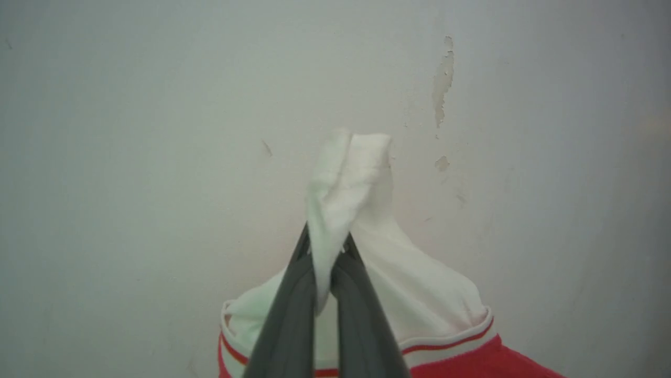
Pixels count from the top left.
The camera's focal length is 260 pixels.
- From where this photo was taken, how far away is the surface at 49,306 in cm? Roughly is fine. Tell me briefly.
- 20 centimetres from the camera.
- How far into the scene is the surface at 371,53, counting from the camera in cm? Roughly is fine. Tell me briefly.
- Around 24 centimetres.
- how far away is the surface at 107,20 from the surface at 371,53
In cm, please. Roughly is fine. Tell me briefly.
- Around 21 centimetres, point to point.
- Is it the surface at 548,75 or the surface at 331,32 that's closer to the camera? Answer in a sentence.
- The surface at 331,32 is closer to the camera.
- How much is the distance from the surface at 331,32 to the surface at 49,306 in cm? Roughly is fine. Tell me briefly.
- About 33 centimetres apart.
